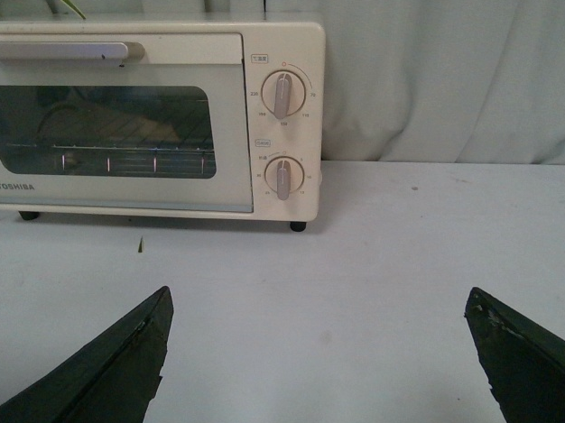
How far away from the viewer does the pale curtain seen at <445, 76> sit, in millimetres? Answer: 471 mm
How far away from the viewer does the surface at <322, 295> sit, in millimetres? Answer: 312 mm
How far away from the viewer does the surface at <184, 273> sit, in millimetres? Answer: 333 mm
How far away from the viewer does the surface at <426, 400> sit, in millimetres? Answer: 230 mm
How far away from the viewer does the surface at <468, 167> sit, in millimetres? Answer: 540 mm
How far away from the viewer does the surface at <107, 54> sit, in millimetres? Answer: 274 mm
